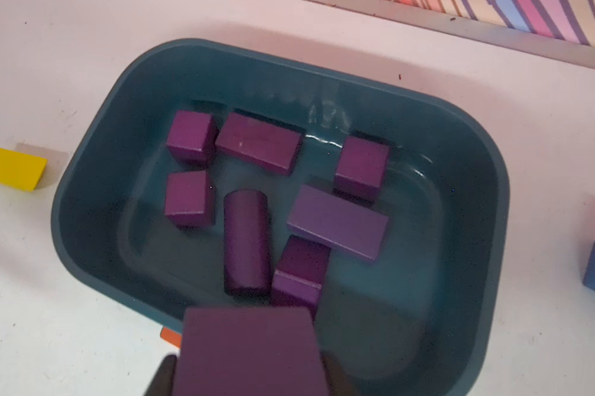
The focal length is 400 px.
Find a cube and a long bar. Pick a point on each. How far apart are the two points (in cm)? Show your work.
Cube: at (190, 135), depth ≈ 29.2 cm
Long bar: at (338, 220), depth ≈ 26.3 cm
Offset in the image plane ≈ 11.5 cm
Depth offset = 29.2 − 26.3 = 2.9 cm
Straight-line distance = √(offset in the image plane² + depth offset²) = √(11.5² + 2.9²) = 11.9 cm
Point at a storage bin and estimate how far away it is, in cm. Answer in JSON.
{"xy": [491, 227], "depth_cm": 20.2}
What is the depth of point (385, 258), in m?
0.26
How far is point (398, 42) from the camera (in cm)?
33.3
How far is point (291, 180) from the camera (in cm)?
29.4
